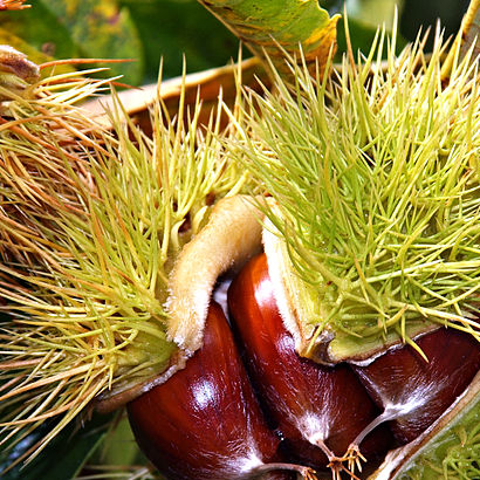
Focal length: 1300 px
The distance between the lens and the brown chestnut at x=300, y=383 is 17.4 centimeters.
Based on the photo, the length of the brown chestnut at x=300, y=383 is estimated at 3.0 centimeters.
